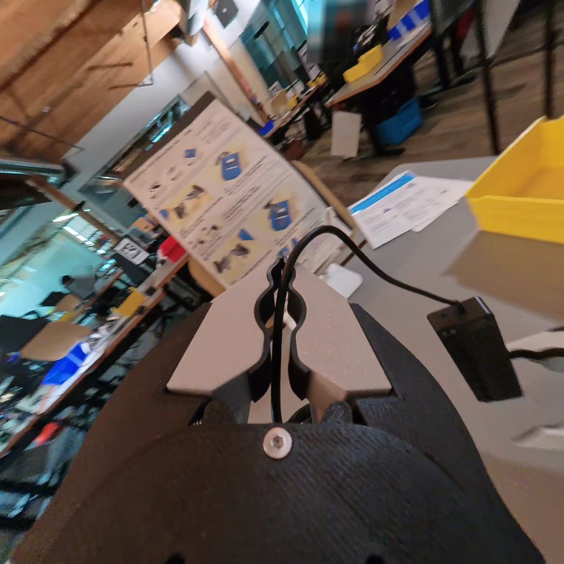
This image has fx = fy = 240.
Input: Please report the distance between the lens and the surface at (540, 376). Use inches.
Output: The distance from the camera to the surface at (540, 376) is 12.5in.
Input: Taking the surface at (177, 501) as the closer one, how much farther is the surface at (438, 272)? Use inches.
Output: The distance from the camera to the surface at (438, 272) exceeds that to the surface at (177, 501) by 18.1in.
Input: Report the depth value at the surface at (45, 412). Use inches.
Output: The z-distance from the camera to the surface at (45, 412) is 63.8in.
